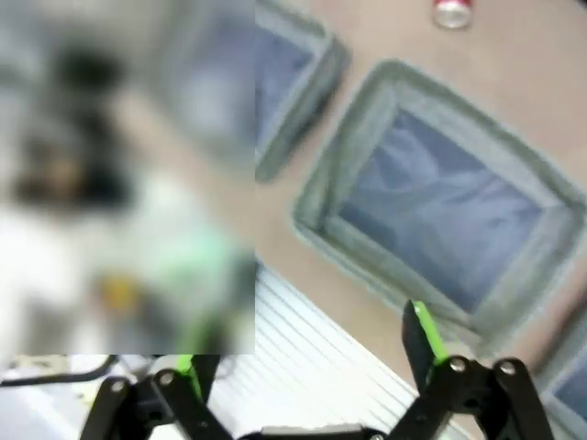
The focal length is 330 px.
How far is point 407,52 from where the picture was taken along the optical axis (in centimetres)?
37.7

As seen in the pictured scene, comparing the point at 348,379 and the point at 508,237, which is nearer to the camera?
the point at 508,237

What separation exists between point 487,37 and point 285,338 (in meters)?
0.626

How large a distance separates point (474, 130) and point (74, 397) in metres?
1.049

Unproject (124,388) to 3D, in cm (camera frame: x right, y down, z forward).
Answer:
(-5.1, 5.0, 8.7)

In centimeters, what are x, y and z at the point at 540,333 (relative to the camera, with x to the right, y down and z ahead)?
(31.3, 13.4, 32.6)

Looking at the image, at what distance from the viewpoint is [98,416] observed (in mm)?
74

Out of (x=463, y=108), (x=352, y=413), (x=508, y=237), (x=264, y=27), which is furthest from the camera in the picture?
(x=352, y=413)

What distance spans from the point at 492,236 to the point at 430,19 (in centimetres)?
28.7

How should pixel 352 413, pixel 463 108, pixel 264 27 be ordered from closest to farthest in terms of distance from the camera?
pixel 463 108
pixel 264 27
pixel 352 413

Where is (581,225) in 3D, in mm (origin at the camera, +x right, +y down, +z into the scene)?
(294, -2, 249)

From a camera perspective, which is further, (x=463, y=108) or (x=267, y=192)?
(x=267, y=192)

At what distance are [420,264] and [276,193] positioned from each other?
217mm

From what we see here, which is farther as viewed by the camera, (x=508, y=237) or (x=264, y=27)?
(x=264, y=27)

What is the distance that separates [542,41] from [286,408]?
2.671ft

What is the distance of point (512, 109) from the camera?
329mm

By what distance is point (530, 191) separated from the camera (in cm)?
32.2

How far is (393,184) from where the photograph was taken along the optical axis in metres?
0.396

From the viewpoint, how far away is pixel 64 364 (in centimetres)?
80.9

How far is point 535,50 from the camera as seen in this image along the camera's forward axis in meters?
0.303

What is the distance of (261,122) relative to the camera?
1.530ft

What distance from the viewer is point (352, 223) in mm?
422

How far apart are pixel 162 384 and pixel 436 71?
0.427m
